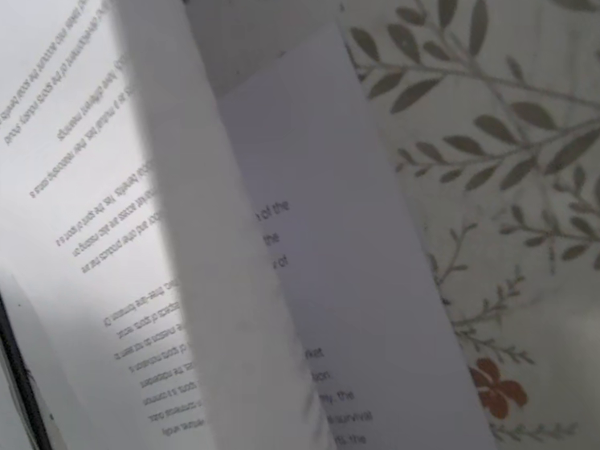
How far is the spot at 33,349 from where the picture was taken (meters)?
The spot at 33,349 sits about 0.245 m away.
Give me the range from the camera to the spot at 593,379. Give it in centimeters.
That's 10.5 cm.
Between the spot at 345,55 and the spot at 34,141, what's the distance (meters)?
It's about 0.125 m.
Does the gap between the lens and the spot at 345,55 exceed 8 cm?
Yes.
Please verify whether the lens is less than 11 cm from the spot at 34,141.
No.
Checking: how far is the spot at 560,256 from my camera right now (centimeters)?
10.3 cm.
